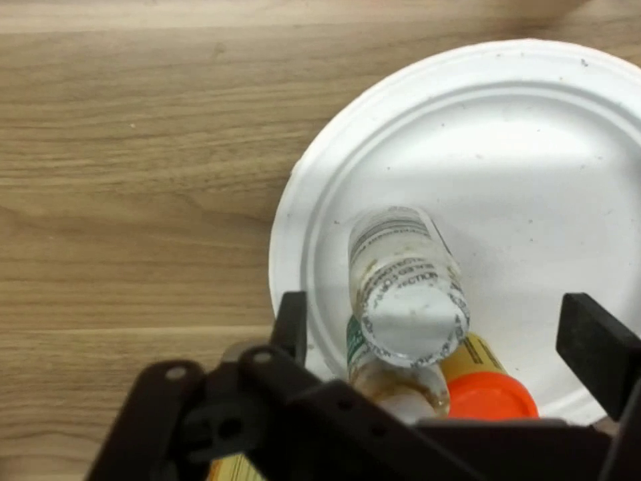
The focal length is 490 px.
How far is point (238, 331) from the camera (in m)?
0.27
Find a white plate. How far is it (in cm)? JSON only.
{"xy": [523, 135], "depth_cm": 23.1}
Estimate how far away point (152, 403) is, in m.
0.10
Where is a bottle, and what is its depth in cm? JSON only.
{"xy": [407, 298], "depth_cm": 17.1}
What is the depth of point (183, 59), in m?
0.22
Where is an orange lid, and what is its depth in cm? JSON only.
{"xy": [490, 396], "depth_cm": 22.3}
